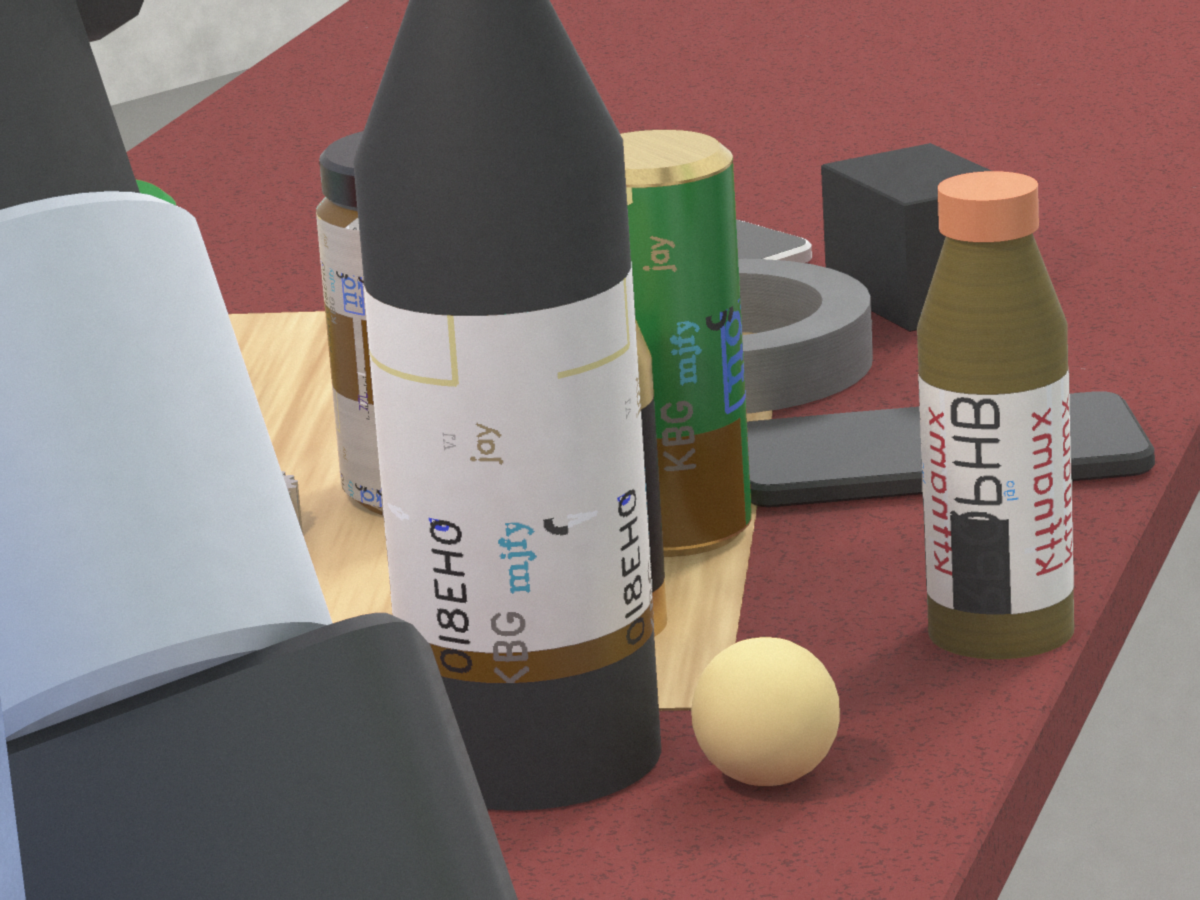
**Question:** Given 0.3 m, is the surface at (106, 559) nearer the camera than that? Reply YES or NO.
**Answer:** NO

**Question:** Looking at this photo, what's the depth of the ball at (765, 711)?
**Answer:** 1.14 m

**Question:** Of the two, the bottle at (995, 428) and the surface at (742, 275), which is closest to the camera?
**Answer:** The bottle at (995, 428)

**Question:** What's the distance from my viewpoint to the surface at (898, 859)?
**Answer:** 1.11 m

